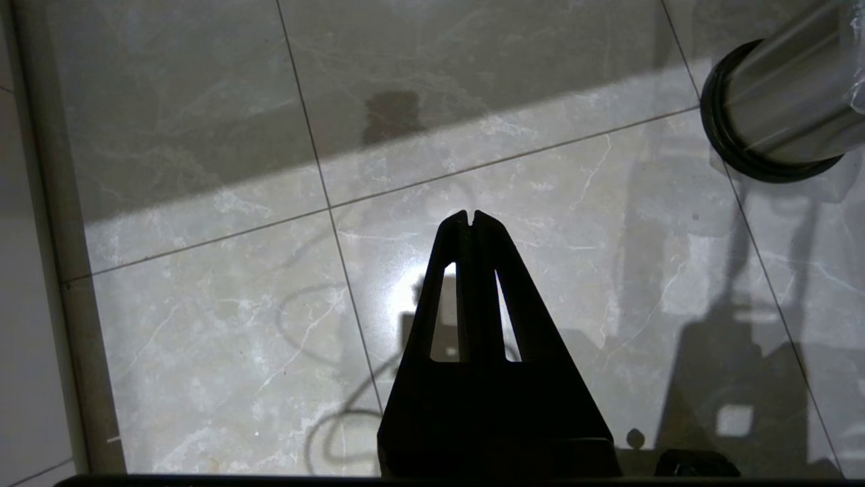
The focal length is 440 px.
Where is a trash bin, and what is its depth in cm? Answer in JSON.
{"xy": [782, 100], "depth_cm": 57.0}
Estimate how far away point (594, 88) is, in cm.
69.9
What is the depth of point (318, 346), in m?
0.644
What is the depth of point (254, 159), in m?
0.686
